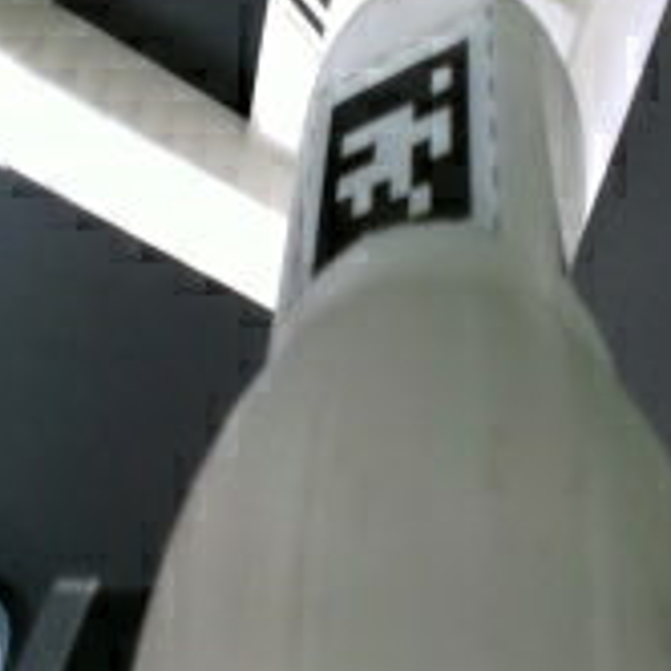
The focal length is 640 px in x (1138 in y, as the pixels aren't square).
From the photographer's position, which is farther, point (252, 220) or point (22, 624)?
point (22, 624)

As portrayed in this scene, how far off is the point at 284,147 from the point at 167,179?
0.039m

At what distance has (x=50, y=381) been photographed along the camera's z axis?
0.857 feet

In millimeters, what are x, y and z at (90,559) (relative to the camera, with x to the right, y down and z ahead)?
(-107, 55, 291)

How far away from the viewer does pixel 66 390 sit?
0.861 feet

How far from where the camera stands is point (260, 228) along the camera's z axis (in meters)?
0.197

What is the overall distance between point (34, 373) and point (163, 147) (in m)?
0.102

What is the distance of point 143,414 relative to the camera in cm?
26.5

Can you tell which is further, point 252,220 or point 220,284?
point 220,284

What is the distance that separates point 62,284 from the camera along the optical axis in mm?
247

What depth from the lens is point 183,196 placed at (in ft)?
0.641

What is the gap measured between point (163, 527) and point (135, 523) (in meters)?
0.012

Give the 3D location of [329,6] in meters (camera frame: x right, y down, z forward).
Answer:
(-0.002, -0.055, 0.188)

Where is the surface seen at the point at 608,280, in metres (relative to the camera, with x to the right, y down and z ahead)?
(0.105, -0.012, 0.239)

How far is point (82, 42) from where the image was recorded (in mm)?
206

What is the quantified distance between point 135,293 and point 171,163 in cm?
6.3

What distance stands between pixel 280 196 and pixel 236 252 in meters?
0.017

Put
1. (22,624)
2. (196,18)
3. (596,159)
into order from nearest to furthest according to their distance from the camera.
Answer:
1. (596,159)
2. (196,18)
3. (22,624)

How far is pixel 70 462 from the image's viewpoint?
0.900 feet

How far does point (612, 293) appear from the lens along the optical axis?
24.1 cm

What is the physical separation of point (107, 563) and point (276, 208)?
14.7 cm

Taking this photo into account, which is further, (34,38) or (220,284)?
(220,284)

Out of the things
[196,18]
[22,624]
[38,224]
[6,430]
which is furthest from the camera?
[22,624]
